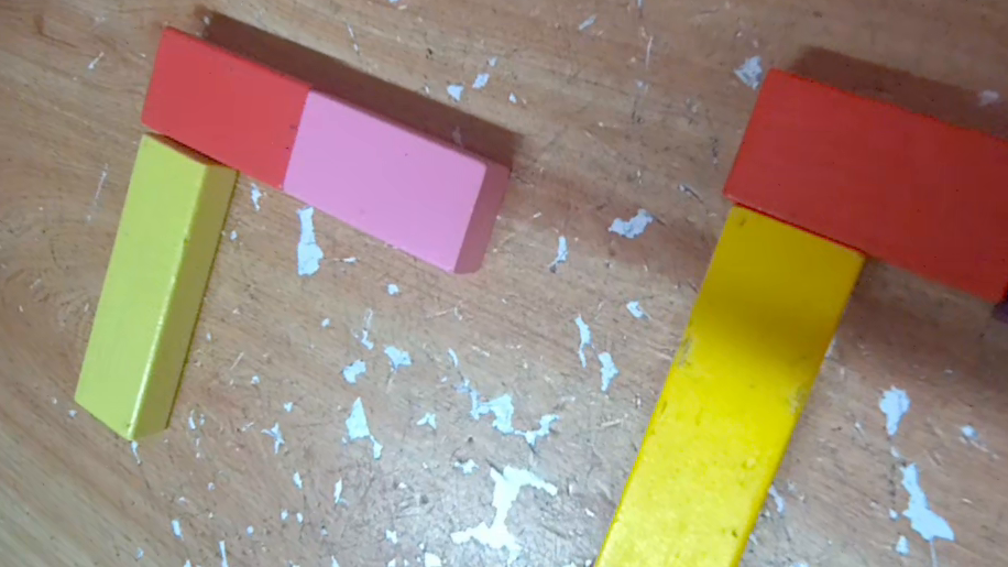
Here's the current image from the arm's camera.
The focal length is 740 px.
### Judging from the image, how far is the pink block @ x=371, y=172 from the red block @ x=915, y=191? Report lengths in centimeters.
approximately 13.3 cm

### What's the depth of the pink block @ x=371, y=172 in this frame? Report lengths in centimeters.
approximately 20.2 cm

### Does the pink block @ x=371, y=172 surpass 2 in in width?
no

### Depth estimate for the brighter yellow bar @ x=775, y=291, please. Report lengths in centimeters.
approximately 16.4 cm

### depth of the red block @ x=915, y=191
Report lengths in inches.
approximately 6.0 in

